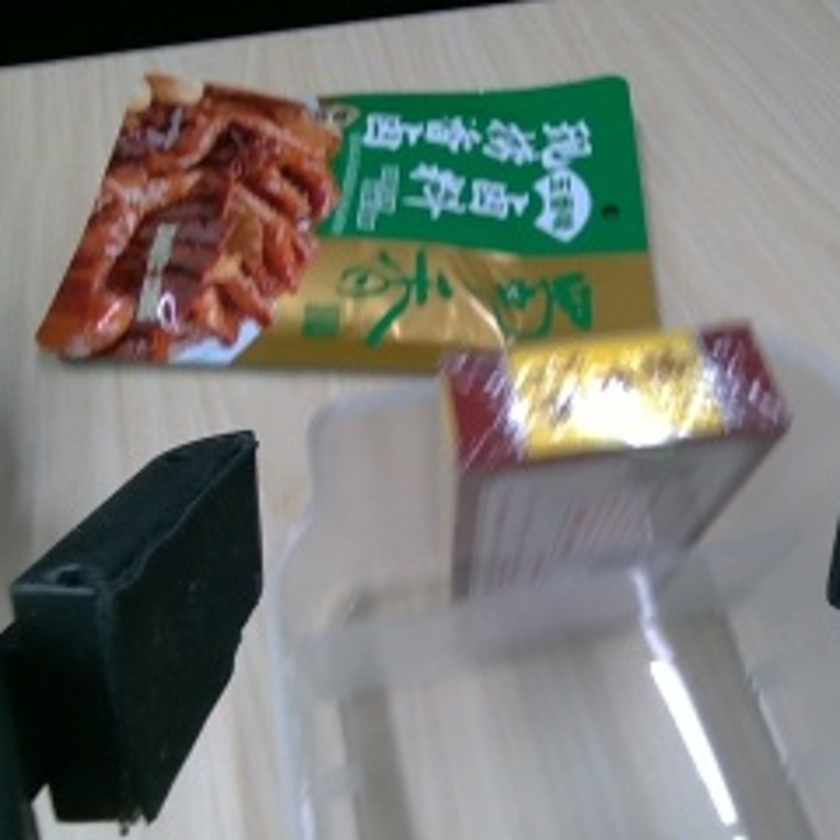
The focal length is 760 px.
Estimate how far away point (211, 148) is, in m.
0.33
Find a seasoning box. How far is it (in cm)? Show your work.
Pixel: (617, 428)
Opposite edges: (461, 473), (777, 435)
Apparent size = √((777 − 461)² + (473 − 435)²) = 318 px
Actual size ≈ 5.7 cm
Distance from the camera = focal length × actual size / apparent size = 760 × 5.7 / 318 = 13.6 cm
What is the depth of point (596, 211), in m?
0.32
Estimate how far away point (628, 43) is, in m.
0.40
